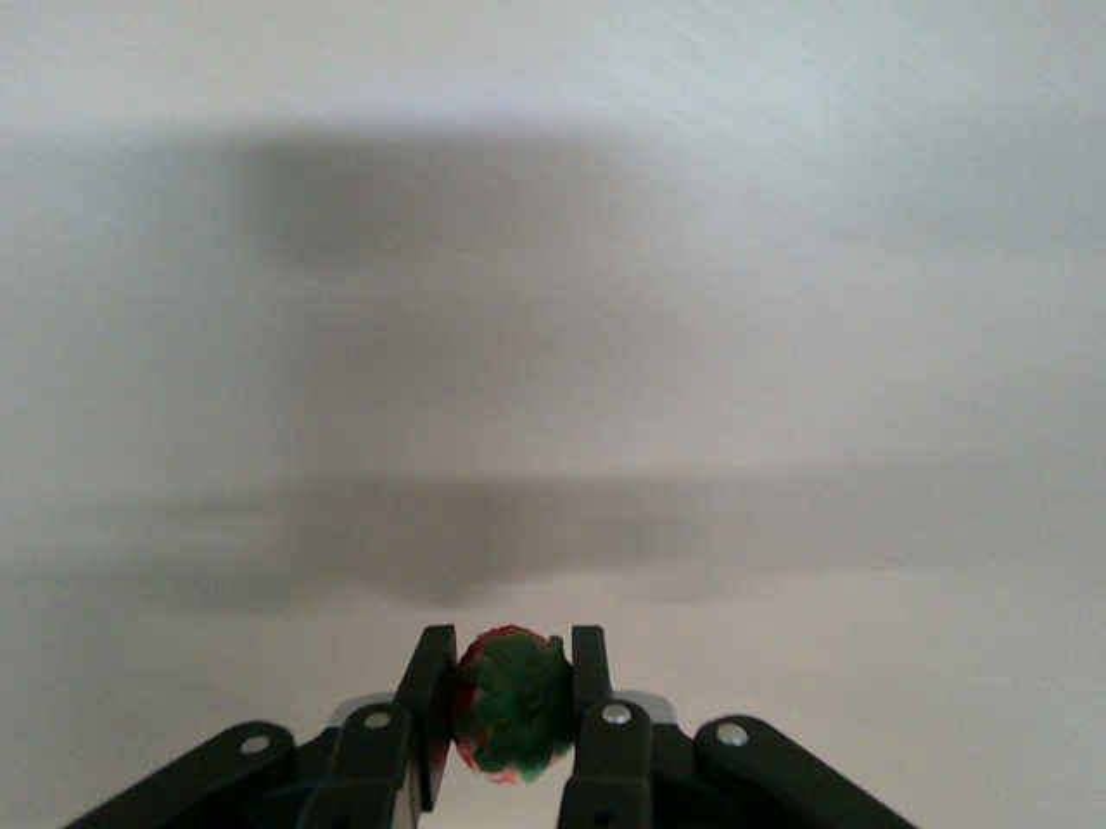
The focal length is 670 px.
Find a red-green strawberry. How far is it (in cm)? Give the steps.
Location: (512, 703)
Edges: (512, 626), (512, 781)
Size in the image = 781 - 626 = 155 px
True size ≈ 3.1 cm
Depth = focal length * true size / size in the image = 670 * 3.1 / 155 = 13.4 cm
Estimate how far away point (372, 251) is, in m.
0.181
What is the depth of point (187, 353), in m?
0.193
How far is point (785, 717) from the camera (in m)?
0.243
